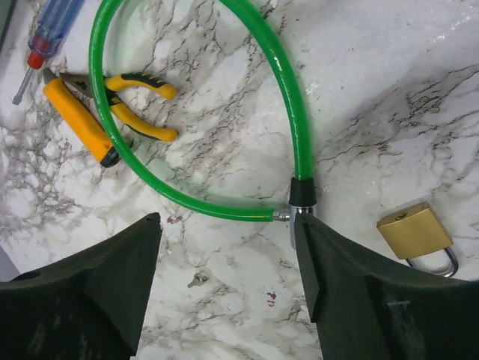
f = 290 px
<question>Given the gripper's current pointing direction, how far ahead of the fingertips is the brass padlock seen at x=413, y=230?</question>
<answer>2.1 cm.</answer>
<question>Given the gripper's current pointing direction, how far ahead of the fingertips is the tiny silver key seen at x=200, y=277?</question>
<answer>5.4 cm.</answer>
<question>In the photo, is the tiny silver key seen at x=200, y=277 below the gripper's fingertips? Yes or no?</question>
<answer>Yes.</answer>
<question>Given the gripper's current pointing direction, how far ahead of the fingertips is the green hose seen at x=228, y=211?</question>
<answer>6.8 cm.</answer>
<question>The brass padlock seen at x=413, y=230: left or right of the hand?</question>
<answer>Right.</answer>
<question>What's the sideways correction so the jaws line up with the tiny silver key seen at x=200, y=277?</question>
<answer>4.2 cm to the left.</answer>
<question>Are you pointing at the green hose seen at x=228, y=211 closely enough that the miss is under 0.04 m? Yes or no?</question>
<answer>No.</answer>
